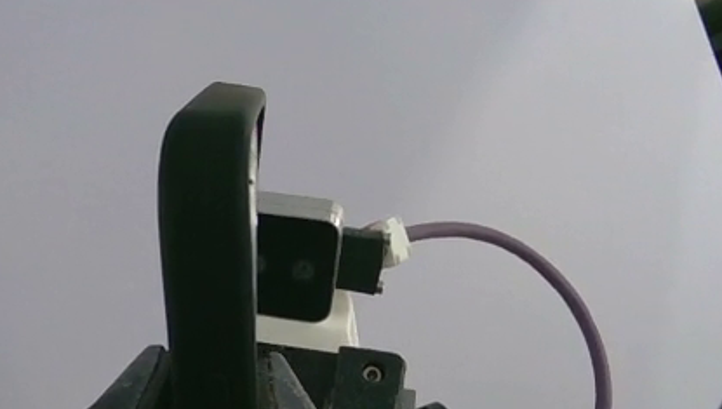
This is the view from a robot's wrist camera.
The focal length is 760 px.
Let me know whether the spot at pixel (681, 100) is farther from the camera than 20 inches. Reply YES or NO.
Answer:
YES
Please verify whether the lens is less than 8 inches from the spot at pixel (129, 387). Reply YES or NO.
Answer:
YES
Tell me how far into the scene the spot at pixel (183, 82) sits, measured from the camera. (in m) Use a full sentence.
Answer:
From the lens, the spot at pixel (183, 82) is about 0.778 metres away.
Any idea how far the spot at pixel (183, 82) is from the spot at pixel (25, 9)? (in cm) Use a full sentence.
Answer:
The distance of the spot at pixel (183, 82) from the spot at pixel (25, 9) is about 18.1 centimetres.
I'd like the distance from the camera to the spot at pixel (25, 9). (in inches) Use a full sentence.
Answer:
The spot at pixel (25, 9) has a depth from the camera of 29.8 inches.
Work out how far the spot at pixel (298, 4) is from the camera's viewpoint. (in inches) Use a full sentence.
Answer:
Measured from the camera, the spot at pixel (298, 4) is 32.0 inches away.
